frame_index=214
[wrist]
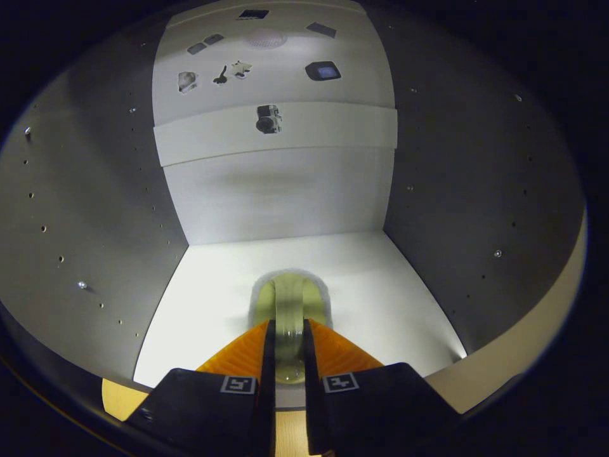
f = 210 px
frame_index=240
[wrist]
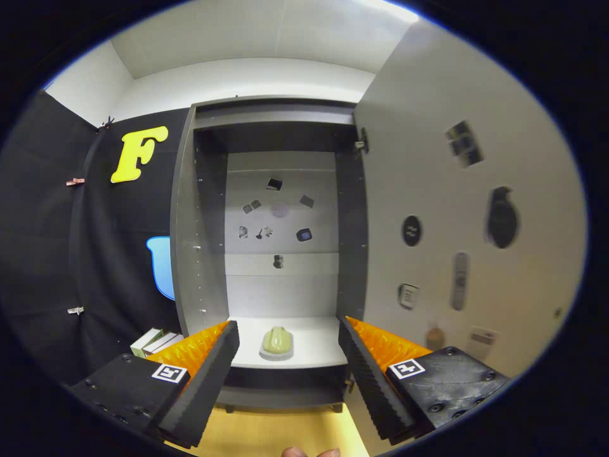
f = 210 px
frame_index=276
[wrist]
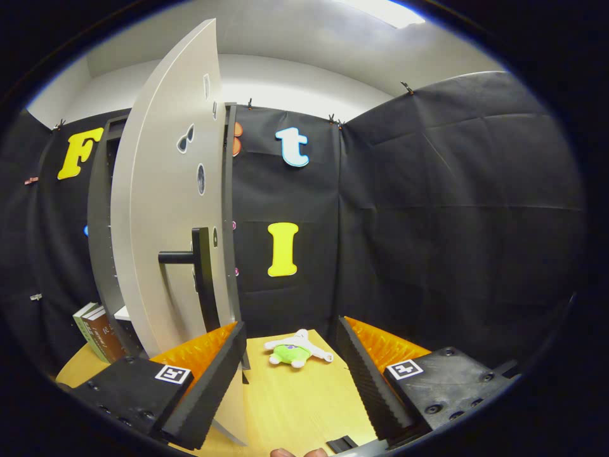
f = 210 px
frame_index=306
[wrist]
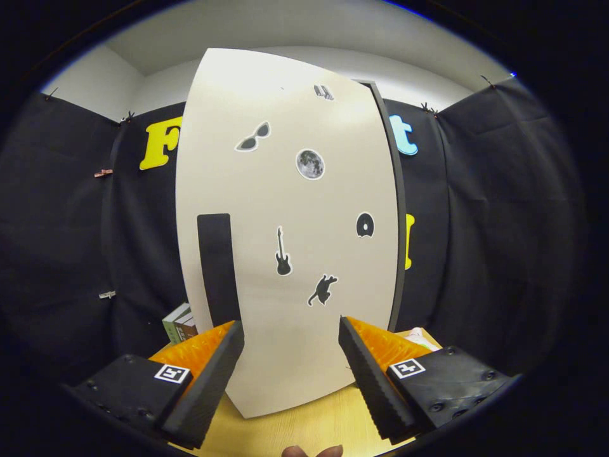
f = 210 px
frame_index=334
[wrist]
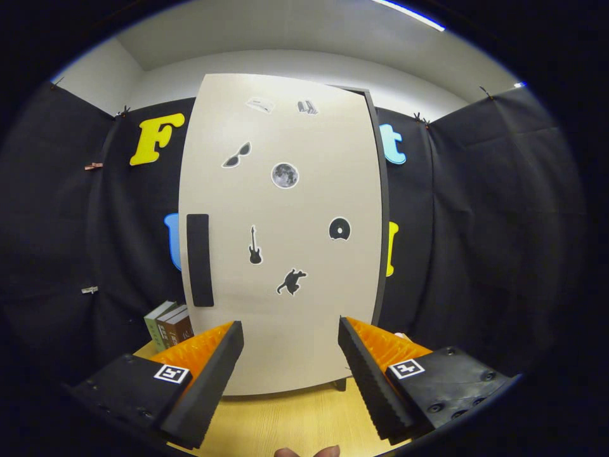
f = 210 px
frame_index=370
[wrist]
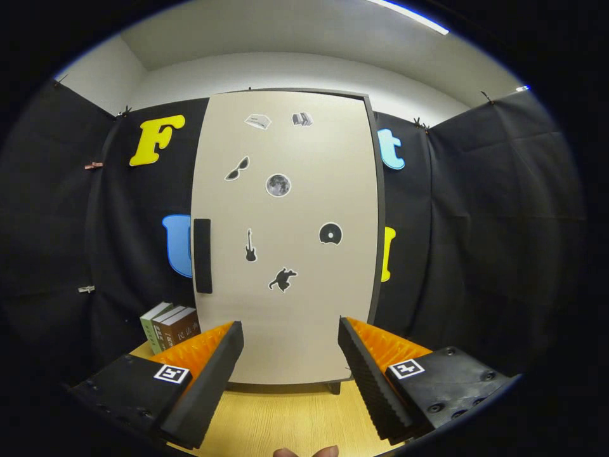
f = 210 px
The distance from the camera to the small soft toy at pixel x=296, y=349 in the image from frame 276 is 62 centimeters.
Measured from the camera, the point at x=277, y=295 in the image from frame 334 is 31 centimeters away.
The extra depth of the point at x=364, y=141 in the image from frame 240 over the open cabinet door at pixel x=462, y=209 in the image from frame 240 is 20 centimeters.
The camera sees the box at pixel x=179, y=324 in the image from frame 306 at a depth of 45 centimeters.
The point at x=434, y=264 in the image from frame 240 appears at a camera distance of 19 centimeters.
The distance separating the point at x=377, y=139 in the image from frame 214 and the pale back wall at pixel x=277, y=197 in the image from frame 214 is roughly 17 centimeters.
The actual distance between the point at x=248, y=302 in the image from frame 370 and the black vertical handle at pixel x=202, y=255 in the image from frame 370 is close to 14 centimeters.
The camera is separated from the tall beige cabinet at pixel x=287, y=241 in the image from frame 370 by 38 centimeters.
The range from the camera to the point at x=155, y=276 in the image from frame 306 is 77 centimeters.
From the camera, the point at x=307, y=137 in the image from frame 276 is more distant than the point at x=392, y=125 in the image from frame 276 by 30 centimeters.
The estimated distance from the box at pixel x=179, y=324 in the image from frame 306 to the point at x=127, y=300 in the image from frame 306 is 59 centimeters.
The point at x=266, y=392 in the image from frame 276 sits 44 centimeters from the camera.
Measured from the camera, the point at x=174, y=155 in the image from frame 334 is 77 centimeters away.
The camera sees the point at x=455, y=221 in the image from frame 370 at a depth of 89 centimeters.
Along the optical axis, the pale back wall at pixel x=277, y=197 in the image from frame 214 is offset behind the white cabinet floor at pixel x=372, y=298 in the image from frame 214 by 7 centimeters.
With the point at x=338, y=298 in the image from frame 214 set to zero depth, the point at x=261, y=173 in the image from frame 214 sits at 5 centimeters.
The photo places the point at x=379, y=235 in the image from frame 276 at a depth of 98 centimeters.
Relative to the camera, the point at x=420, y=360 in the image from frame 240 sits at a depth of 7 centimeters.
